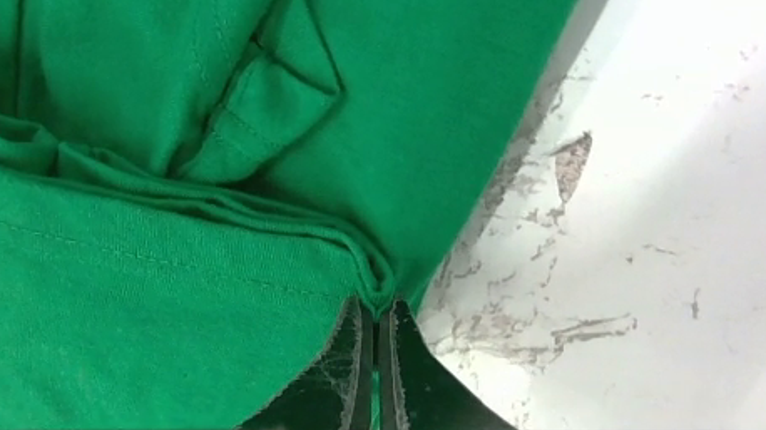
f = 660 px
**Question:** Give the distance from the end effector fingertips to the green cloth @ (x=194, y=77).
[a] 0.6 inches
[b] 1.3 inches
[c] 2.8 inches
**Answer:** c

